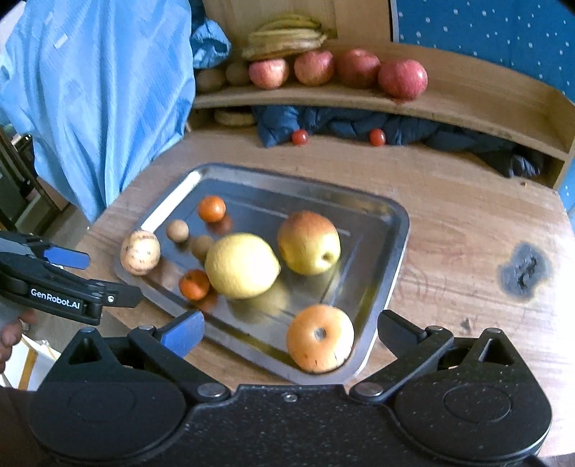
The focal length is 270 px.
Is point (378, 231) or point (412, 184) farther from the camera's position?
point (412, 184)

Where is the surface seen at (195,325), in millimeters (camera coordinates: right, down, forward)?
(-43, 35, 111)

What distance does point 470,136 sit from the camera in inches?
11.85

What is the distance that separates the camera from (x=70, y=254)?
219mm

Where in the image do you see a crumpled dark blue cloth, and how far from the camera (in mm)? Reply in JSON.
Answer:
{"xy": [345, 124], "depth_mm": 372}

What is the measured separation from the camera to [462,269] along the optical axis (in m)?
0.222

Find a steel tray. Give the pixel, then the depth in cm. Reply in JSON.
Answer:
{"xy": [397, 230], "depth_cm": 24.9}

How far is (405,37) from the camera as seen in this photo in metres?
0.301

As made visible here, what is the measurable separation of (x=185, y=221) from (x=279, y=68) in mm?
279

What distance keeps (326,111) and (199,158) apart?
0.221 meters

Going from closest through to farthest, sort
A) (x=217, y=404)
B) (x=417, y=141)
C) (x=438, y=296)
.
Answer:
(x=217, y=404) → (x=438, y=296) → (x=417, y=141)

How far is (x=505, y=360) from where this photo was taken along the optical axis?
62mm

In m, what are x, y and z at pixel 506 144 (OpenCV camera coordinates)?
(0.308, -0.147, 0.269)

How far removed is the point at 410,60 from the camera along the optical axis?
274mm

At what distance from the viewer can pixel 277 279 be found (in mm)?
253

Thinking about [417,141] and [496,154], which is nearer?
[496,154]

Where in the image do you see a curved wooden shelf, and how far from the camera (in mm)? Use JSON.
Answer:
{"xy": [467, 104], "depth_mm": 295}

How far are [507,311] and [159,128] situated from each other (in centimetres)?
56.0

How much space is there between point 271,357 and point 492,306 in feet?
0.665

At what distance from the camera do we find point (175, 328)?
0.096m
